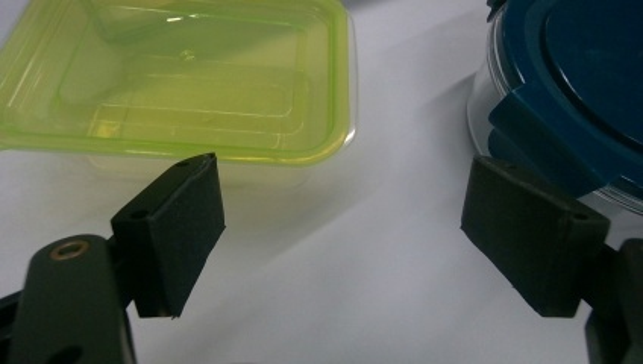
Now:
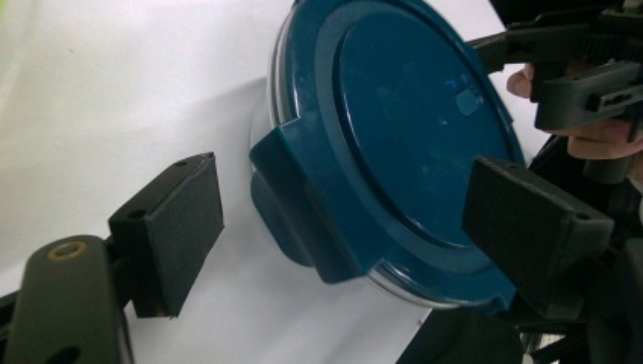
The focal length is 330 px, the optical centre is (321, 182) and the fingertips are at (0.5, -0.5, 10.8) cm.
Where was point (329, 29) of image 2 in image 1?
[530, 21]
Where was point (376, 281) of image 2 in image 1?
[618, 196]
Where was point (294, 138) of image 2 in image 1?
[525, 97]
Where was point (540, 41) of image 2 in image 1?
out of view
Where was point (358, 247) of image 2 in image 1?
[596, 164]
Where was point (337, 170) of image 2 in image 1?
[563, 113]
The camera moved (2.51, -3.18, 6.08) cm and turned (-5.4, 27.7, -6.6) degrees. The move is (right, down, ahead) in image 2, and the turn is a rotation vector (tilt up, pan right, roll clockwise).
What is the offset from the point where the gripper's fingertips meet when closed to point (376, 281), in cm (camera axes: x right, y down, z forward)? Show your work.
Same point in image 1: (618, 196)
Lens distortion: small
Without the rotation = (618, 196) rotated by (5.4, -27.7, 6.6) degrees = (404, 183)
Shift in y = 183 - 281 = -98 px
Pixels from centre = 183 - 182 = 1 px
Depth = (focal length * move down - pixels from centre * move ahead) / shift = (330 * (-3.18) - 1 * 6.08) / (-98) = (-1049.4 - 6.08) / (-98) = -1055.48 / (-98) = 10.8 cm
Right of the camera = (x - centre x) * depth / focal length = (376 - 321) * 10.8 / 330 = 1.8 cm
Down from the camera = (y - centre y) * depth / focal length = (281 - 182) * 10.8 / 330 = 3.2 cm
Offset = (right, down, depth) - fingertips = (1.8, 3.2, 10.8) - (0.5, -0.5, 10.8) = (1.3, 3.7, 0.0) cm
Between the fingers? no
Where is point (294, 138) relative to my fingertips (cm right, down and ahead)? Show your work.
Same point in image 1: (525, 97)
Lens distortion: small
Without the rotation = (525, 97) rotated by (5.4, -27.7, 6.6) degrees = (355, 91)
Shift in x = 355 - 294 = 61 px
Pixels from centre = 355 - 321 = 34 px
Depth = (focal length * move right - pixels from centre * move ahead) / shift = (330 * 2.51 - 34 * 6.08) / 61 = (828.3 - 206.72) / 61 = 621.58 / 61 = 10.2 cm
Right of the camera = (x - centre x) * depth / focal length = (294 - 321) * 10.2 / 330 = -0.8 cm
Down from the camera = (y - centre y) * depth / focal length = (138 - 182) * 10.2 / 330 = -1.4 cm
Offset = (right, down, depth) - fingertips = (-0.8, -1.4, 10.2) - (0.5, -0.5, 10.8) = (-1.3, -0.9, -0.6) cm
Between the fingers? maybe
